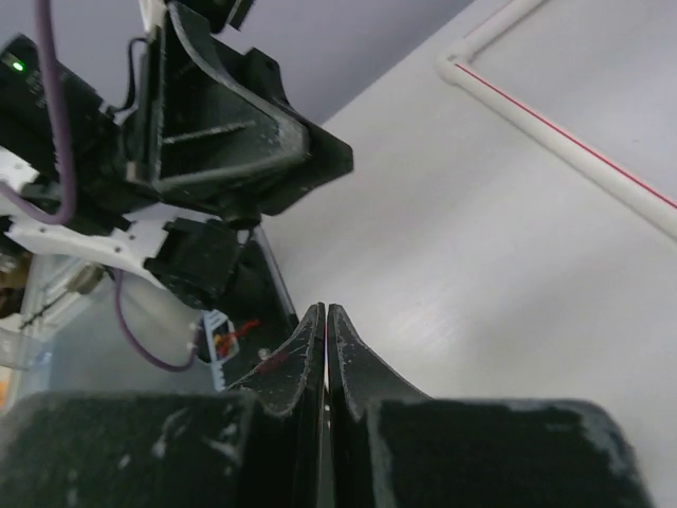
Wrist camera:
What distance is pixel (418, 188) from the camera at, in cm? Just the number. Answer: 49.7
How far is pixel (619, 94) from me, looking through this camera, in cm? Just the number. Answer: 42.1
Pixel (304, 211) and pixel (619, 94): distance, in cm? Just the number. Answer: 38.8
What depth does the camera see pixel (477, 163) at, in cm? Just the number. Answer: 47.0
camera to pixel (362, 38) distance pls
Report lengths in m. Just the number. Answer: 0.683
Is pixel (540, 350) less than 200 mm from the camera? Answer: no
